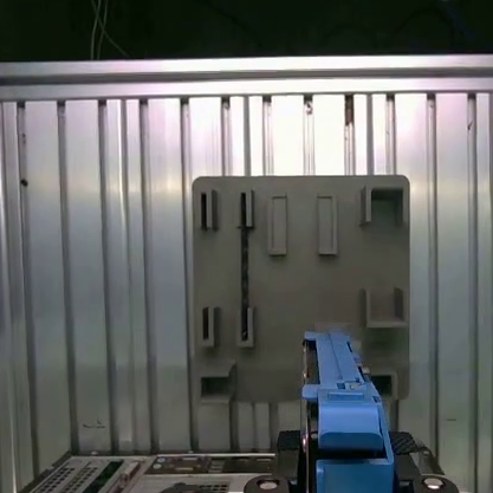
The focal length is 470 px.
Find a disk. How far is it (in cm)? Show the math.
Position in the image: (344, 397)
Edges: (302, 443), (389, 439)
Size in pixels = sqrt((389 - 302)**2 + (443 - 439)**2) = 87 px
True size ~ 2.6 cm
Depth = focal length * true size / size in pixels = 470 * 2.6 / 87 = 14.0 cm
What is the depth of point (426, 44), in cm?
126.8
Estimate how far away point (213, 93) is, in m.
0.453
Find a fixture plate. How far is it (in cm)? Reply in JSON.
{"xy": [304, 280], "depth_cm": 45.0}
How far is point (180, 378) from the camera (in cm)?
46.4
